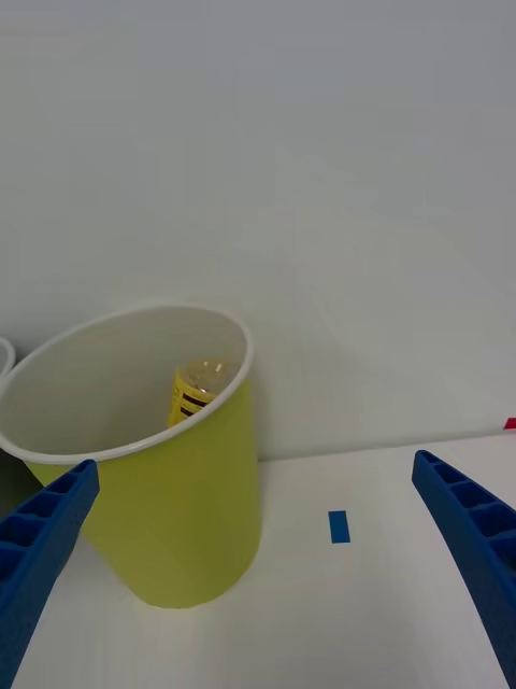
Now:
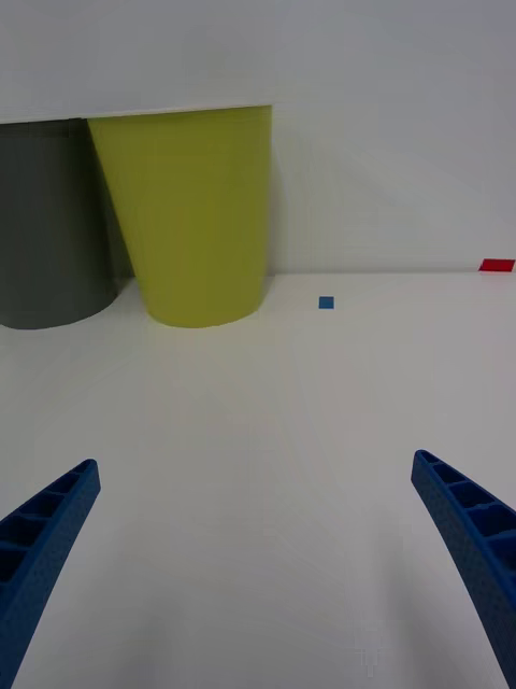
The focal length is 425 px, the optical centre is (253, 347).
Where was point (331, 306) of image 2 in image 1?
[347, 537]
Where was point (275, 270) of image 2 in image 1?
[267, 457]
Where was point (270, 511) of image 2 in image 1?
out of view
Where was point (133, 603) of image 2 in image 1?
out of view
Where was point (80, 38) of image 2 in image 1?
out of view
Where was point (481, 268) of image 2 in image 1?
[505, 427]
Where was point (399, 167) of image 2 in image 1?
[404, 346]
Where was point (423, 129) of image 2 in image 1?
[429, 307]
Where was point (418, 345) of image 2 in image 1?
[474, 628]
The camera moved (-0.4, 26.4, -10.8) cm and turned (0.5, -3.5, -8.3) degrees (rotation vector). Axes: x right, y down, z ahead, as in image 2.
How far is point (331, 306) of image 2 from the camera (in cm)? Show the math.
Match in image 1: (347, 537)
Lens distortion: small
With the camera's turn undone = (347, 537) rotated by (-0.5, 3.5, 8.3) degrees = (346, 558)
Parallax in y = 558 - 306 = 252 px
Pixels from centre = 558 - 347 = 211 px
Depth = (focal length × move down - pixels from centre × move ahead) / parallax = (425 × 26.4 - 211 × (-10.8)) / 252 = (11220 - (-2278.8)) / 252 = 13498.8 / 252 = 53.6 cm
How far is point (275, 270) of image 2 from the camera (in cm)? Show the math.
Match in image 1: (267, 457)
Lens distortion: small
With the camera's turn undone = (267, 457) rotated by (-0.5, 3.5, 8.3) degrees = (277, 464)
Parallax in y = 464 - 270 = 194 px
Pixels from centre = 464 - 347 = 117 px
Depth = (focal length × move down - pixels from centre × move ahead) / parallax = (425 × 26.4 - 117 × (-10.8)) / 194 = (11220 - (-1263.6)) / 194 = 12483.6 / 194 = 64.3 cm
